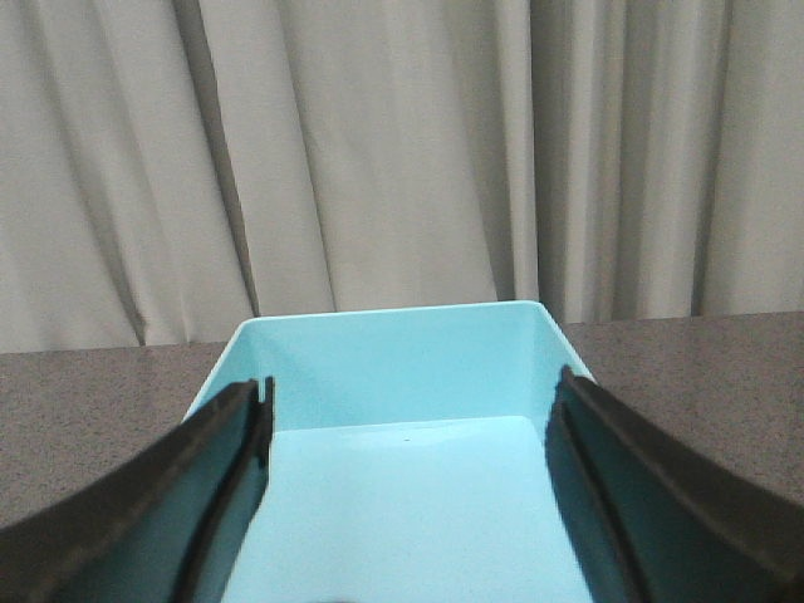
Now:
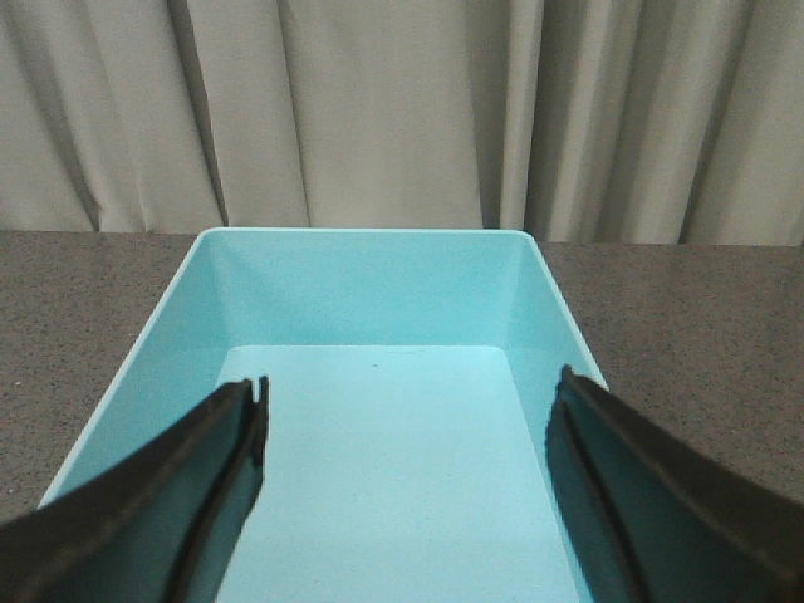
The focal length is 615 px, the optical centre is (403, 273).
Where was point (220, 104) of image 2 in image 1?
[254, 219]
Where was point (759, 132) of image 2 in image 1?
[749, 205]
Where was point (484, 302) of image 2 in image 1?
[505, 372]
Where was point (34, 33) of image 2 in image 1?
[93, 173]
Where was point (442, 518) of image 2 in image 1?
[481, 572]
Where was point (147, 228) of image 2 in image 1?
[188, 338]
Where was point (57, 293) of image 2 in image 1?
[107, 399]
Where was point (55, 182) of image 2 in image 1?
[107, 302]
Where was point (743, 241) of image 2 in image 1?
[754, 309]
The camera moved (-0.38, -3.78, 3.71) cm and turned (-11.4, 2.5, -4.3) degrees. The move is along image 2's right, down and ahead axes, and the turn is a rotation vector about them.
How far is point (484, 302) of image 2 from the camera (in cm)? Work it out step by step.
Same point in image 1: (505, 372)
Lens distortion: small
Without the rotation = (505, 372) rotated by (11.4, -2.5, 4.3) degrees = (473, 255)
Parallax in y = 255 - 302 = -47 px
Pixels from centre = 255 - 273 = -18 px
Depth = (focal length * move down - pixels from centre * move ahead) / parallax = (615 * (-3.78) - (-18) * 3.71) / (-47) = (-2324.7 - (-66.78)) / (-47) = -2257.92 / (-47) = 48.0 cm
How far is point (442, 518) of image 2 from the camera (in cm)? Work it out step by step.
Same point in image 1: (481, 572)
Lens distortion: small
Without the rotation = (481, 572) rotated by (11.4, -2.5, 4.3) degrees = (433, 435)
Parallax in y = 435 - 518 = -83 px
Pixels from centre = 435 - 273 = 162 px
Depth = (focal length * move down - pixels from centre * move ahead) / parallax = (615 * (-3.78) - 162 * 3.71) / (-83) = (-2324.7 - 601.02) / (-83) = -2925.72 / (-83) = 35.2 cm
